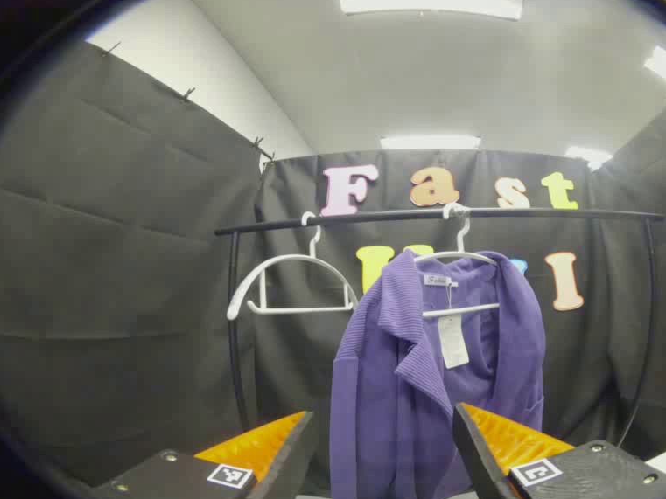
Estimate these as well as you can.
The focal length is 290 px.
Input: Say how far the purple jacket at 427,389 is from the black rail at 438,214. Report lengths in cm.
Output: I'd say 32.8 cm.
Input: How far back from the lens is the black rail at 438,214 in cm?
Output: 45.5 cm from the camera.
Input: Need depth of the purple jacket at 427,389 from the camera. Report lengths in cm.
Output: It's about 24.6 cm away.
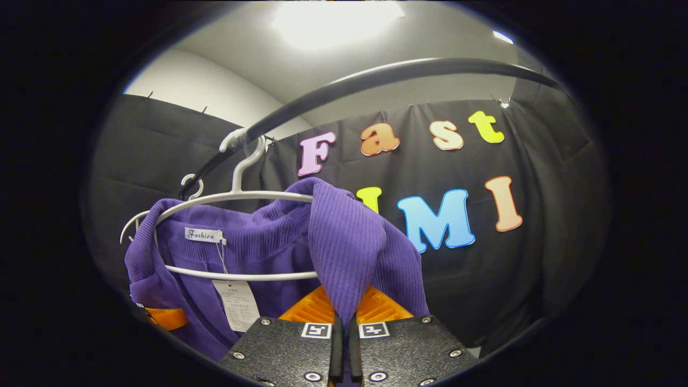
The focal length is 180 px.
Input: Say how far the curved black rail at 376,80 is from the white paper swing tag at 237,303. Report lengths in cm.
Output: I'd say 28.4 cm.
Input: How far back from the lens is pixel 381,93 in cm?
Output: 201.7 cm from the camera.
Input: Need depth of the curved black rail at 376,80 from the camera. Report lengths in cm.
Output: It's about 9.7 cm away.
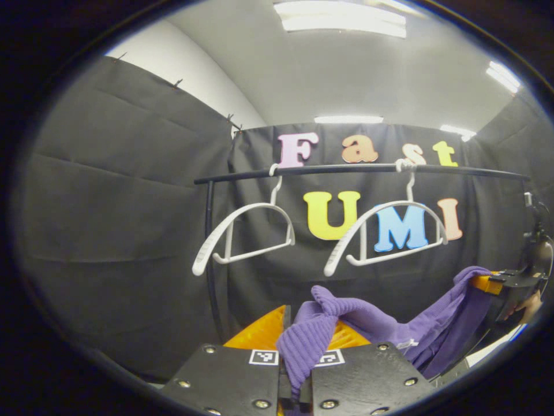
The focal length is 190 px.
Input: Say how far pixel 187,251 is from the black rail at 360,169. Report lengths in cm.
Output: I'd say 92.3 cm.
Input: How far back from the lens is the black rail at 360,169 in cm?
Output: 33.1 cm from the camera.
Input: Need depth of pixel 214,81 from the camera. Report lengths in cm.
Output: It's about 147.4 cm away.
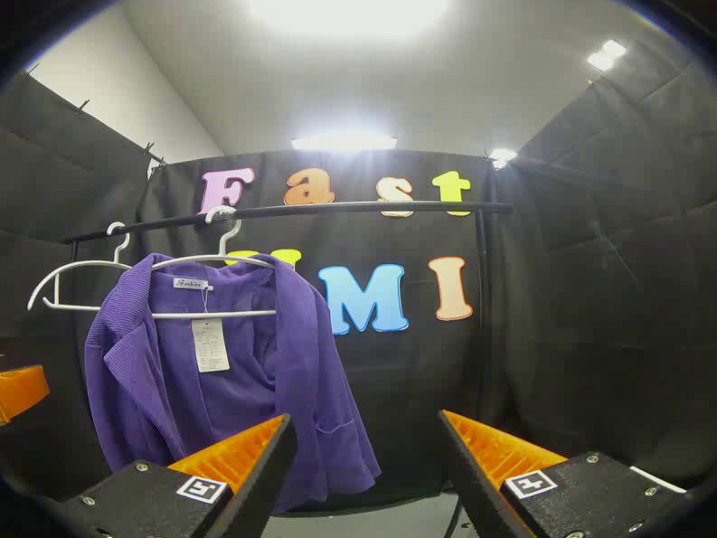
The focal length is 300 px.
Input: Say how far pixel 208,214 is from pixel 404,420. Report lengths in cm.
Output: I'd say 105.5 cm.
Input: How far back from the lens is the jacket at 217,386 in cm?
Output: 38.1 cm from the camera.
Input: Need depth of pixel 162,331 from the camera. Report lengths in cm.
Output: It's about 33.8 cm away.
